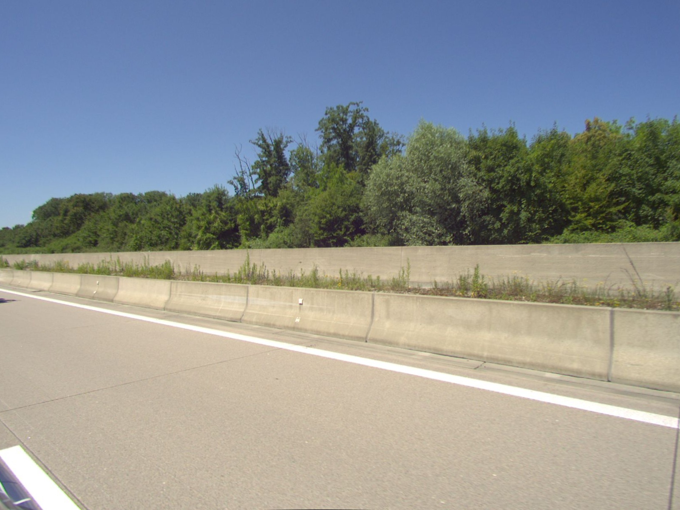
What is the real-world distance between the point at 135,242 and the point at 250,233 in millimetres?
28010

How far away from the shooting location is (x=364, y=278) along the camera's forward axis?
10.4m

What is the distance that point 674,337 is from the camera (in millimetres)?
4855

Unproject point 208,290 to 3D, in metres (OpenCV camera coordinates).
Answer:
(-3.34, 0.87, 10.64)

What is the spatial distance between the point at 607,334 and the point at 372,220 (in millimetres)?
33560

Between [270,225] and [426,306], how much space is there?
4237cm

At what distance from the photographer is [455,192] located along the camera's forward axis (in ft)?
98.6

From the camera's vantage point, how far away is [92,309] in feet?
40.8

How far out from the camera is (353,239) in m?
37.5

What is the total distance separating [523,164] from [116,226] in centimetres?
7247

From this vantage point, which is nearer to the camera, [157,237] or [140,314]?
[140,314]

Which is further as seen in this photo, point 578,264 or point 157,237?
point 157,237

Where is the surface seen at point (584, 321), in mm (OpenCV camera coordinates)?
(3050, 802, 5425)

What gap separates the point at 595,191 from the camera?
2746 cm

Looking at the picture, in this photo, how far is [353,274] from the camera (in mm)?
10495

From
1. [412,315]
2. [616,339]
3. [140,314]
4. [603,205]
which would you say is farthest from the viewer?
[603,205]

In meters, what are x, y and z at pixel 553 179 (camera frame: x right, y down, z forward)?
(13.75, -4.74, 27.84)

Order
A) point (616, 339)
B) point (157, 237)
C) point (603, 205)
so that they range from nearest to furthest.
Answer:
point (616, 339)
point (603, 205)
point (157, 237)

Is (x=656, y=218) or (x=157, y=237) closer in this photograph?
(x=656, y=218)

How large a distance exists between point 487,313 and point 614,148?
31024mm

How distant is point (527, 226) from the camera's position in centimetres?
2814

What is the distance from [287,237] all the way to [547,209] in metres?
24.2

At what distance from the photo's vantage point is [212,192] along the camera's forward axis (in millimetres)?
54291
